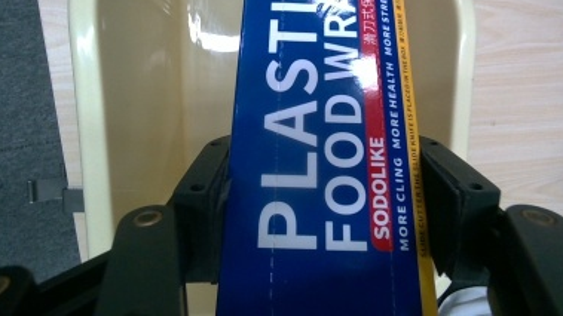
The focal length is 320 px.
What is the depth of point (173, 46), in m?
0.251
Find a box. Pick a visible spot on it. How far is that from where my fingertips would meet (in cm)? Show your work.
Where the fingertips would meet: pixel (315, 159), depth ≈ 11.4 cm
Box: pixel (323, 138), depth ≈ 9.0 cm
Forward = object depth − fingertip depth = 9.0 − 11.4 = -2.4 cm
Right of the fingertips ≈ 0.0 cm
Down from the fingertips ≈ -0.7 cm
Distance = √(forward² + right² + down²) = √((-2.4)² + 0.0² + (-0.7)²) = 2.5 cm
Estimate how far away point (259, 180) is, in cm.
8.6
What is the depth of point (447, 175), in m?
0.079
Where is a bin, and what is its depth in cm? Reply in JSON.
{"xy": [122, 94], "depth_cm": 14.5}
